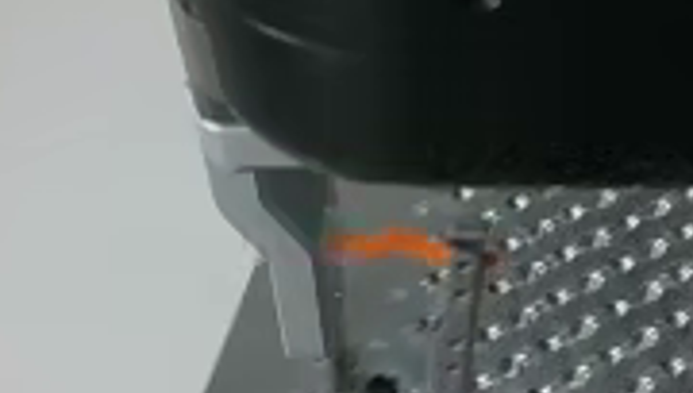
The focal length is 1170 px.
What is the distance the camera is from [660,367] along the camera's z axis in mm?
364

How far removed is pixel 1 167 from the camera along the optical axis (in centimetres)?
45.9

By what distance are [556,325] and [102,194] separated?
0.178 m

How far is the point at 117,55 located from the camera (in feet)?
1.672

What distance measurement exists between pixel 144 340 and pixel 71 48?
0.568 feet

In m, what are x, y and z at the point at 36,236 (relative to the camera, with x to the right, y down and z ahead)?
(-0.110, 0.015, 0.429)

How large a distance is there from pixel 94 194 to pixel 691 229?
0.716 ft

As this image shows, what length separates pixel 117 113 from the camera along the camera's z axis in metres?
0.481

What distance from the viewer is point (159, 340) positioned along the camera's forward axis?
1.281ft

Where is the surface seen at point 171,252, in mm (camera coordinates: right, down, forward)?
(-61, 20, 419)

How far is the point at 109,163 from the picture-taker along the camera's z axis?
1.501 feet

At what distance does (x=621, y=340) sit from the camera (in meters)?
0.371

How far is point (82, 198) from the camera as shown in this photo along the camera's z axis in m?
0.443

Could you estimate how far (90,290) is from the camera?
0.409 metres

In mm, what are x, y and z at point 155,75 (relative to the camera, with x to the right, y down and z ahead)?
(-78, -50, 499)
